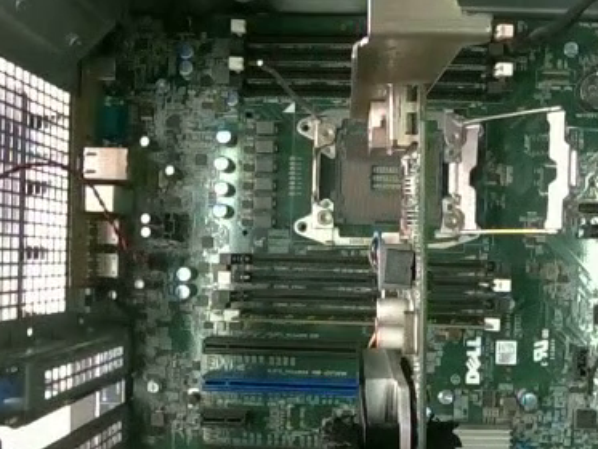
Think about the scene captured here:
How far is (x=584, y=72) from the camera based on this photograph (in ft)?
1.11

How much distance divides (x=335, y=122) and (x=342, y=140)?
0.01 meters

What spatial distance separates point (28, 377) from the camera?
260mm

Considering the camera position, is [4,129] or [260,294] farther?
[260,294]

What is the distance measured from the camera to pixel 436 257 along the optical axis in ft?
1.12

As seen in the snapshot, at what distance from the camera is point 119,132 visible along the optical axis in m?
0.37

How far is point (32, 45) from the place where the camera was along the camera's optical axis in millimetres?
288

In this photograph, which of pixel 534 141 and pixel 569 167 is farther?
pixel 534 141

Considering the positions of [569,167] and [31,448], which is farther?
[569,167]

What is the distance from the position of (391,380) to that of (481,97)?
239 mm

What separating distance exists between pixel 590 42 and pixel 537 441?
0.730ft

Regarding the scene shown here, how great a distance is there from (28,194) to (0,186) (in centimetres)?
2.4

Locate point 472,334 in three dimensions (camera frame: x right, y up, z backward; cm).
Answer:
(9.6, -6.1, -33.9)

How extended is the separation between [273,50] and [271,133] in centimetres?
4.7

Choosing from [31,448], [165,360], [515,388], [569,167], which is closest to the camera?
[31,448]

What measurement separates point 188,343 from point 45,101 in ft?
0.48

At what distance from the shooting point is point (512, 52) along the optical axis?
1.080 ft

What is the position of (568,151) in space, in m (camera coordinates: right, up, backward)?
(0.126, 0.034, -0.287)

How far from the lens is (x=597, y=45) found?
1.109ft

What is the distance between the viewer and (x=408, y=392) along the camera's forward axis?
0.14 m

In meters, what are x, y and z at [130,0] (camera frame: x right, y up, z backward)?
(-0.088, 0.118, -0.348)

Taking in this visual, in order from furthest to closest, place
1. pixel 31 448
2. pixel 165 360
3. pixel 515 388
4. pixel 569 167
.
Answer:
pixel 165 360 → pixel 515 388 → pixel 569 167 → pixel 31 448

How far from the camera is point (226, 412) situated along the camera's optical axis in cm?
35.0
